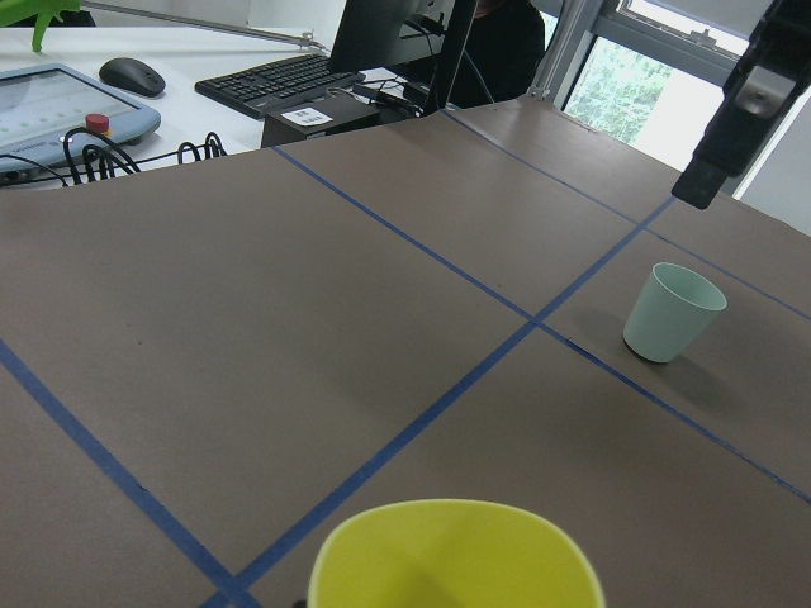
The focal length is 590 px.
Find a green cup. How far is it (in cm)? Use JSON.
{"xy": [679, 303], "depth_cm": 56.0}
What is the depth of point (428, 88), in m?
1.165
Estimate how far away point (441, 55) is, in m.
1.111
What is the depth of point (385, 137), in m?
0.880
